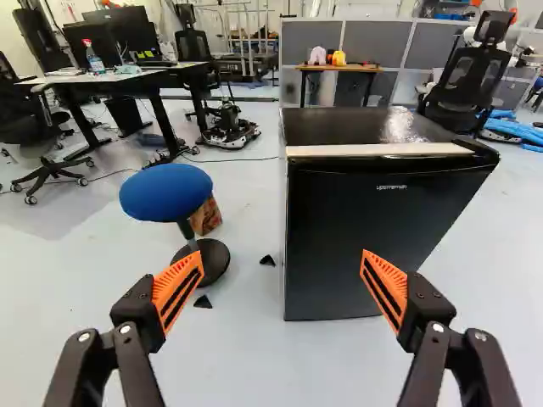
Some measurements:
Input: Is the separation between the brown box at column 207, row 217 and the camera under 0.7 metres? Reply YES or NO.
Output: NO
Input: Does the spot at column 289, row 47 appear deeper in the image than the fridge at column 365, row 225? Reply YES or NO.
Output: YES
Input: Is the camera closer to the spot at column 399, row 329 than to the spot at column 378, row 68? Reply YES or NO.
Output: YES
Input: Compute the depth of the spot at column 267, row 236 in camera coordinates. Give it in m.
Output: 1.29 metres
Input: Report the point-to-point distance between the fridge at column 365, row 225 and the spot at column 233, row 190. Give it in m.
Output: 1.32 metres
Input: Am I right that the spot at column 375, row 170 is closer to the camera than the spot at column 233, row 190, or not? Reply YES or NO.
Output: YES
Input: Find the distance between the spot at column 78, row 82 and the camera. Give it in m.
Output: 1.32 metres
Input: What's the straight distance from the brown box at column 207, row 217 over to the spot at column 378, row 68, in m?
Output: 2.71 metres
